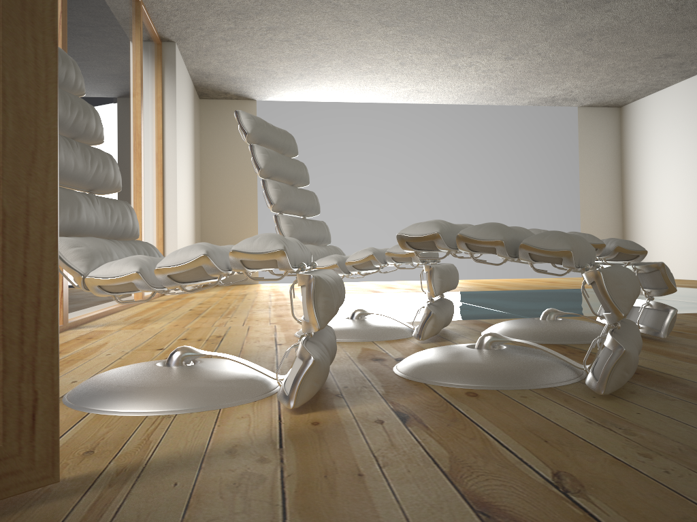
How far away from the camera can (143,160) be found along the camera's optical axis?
4867mm

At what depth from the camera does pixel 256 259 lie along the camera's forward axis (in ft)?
4.26

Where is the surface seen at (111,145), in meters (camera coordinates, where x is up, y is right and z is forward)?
(0.64, -1.55, 3.94)

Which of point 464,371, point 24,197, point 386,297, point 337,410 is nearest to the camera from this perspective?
point 24,197

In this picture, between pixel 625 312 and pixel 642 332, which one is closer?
pixel 625 312

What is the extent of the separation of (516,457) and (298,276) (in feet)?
1.92

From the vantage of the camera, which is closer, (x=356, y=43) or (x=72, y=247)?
(x=72, y=247)

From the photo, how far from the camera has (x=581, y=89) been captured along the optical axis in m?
7.74

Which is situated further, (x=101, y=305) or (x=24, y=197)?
(x=101, y=305)

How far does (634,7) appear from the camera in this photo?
518cm

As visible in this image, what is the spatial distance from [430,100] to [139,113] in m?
4.48

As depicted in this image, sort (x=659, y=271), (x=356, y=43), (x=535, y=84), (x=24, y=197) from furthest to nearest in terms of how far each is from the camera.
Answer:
(x=535, y=84) > (x=356, y=43) > (x=659, y=271) > (x=24, y=197)

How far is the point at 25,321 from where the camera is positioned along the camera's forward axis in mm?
844

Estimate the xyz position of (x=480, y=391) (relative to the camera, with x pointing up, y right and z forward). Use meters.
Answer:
(-0.37, 0.33, 1.49)

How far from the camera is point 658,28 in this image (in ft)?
18.7

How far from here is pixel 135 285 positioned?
1.34 metres

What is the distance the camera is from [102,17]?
376cm

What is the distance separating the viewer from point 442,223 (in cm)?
164

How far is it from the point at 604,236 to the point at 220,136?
555 centimetres

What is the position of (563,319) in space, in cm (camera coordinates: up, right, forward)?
(-32, 89, 250)

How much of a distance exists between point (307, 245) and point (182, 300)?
272 cm

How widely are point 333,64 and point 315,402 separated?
18.6ft

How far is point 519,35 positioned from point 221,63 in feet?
10.1
